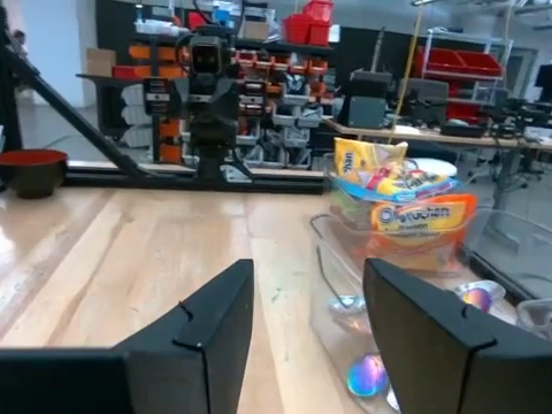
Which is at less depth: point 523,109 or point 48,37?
point 523,109

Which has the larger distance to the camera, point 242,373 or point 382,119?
point 382,119

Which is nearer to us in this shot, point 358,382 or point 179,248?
point 358,382

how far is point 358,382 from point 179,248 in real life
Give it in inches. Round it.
~11 in

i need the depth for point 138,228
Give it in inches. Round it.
~22 in

